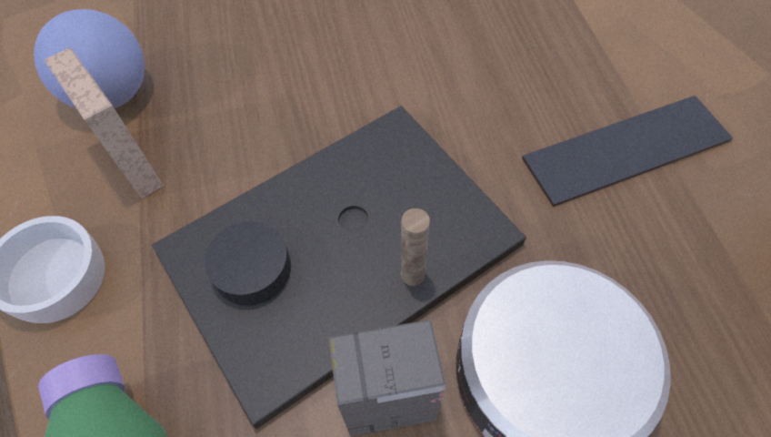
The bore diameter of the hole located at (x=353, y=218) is 1.6 centimeters.
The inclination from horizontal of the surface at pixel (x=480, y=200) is 0°.
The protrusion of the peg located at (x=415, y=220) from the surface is 5.3 centimeters.
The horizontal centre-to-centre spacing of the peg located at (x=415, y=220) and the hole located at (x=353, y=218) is 4.4 centimeters.
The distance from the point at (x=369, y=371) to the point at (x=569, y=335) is 8.9 centimeters.
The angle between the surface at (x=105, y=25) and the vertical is 53°.
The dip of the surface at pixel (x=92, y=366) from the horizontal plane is 41°.
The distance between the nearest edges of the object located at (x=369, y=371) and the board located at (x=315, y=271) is 0.4 centimeters.
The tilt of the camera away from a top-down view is 30°.
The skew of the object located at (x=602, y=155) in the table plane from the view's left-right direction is 22°.
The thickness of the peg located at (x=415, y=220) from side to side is 1.2 centimeters.
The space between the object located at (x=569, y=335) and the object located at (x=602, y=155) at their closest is 4.8 centimeters.
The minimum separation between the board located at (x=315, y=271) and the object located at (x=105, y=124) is 3.5 centimeters.
